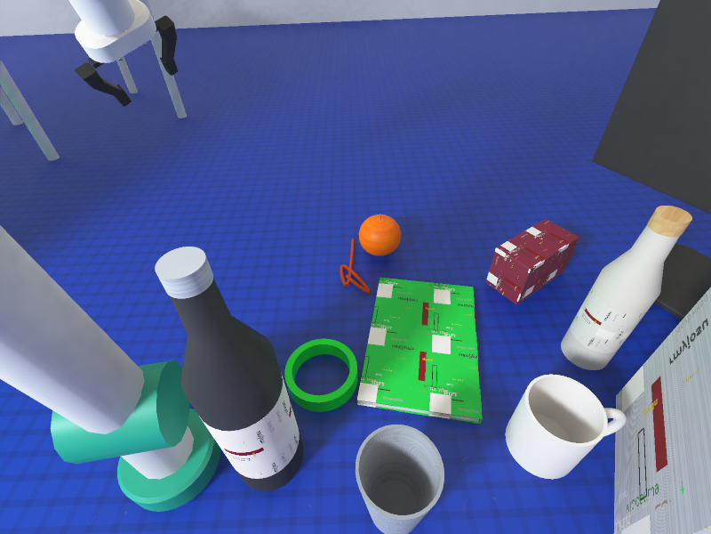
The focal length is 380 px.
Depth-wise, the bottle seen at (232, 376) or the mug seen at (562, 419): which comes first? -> The bottle.
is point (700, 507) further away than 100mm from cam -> Yes.
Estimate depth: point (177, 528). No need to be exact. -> 386mm.
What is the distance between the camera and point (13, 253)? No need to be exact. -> 204mm.
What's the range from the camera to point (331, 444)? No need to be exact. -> 443mm.
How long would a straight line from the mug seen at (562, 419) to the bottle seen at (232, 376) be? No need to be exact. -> 382mm.
